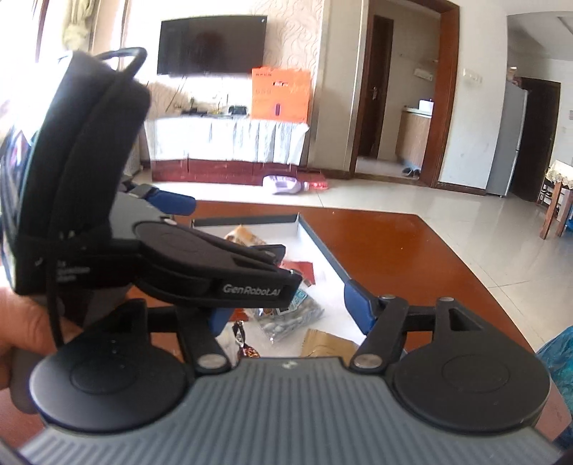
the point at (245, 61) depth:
1.95 metres.
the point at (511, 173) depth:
2.67 metres.
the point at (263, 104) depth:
1.82 metres.
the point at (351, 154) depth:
2.43 metres.
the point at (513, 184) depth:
3.17 metres.
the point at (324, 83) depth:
2.11 metres.
